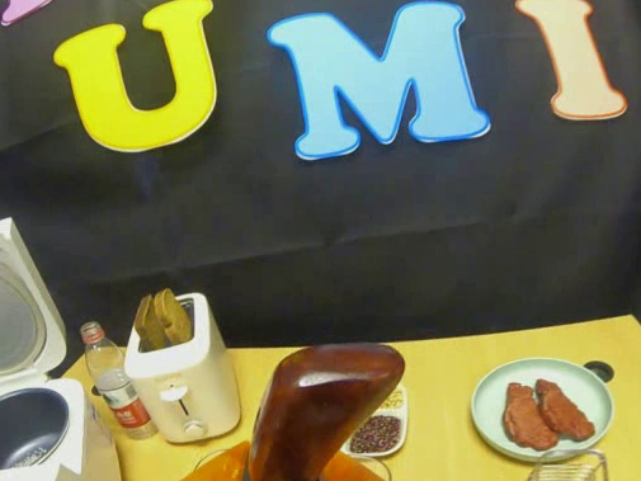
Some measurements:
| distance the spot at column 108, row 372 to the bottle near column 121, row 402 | 6 centimeters |
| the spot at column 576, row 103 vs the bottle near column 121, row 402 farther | the spot at column 576, row 103 |
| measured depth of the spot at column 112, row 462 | 39 centimeters |
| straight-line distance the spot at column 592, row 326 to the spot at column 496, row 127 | 42 centimeters |
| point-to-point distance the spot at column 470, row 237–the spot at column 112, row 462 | 70 centimeters |
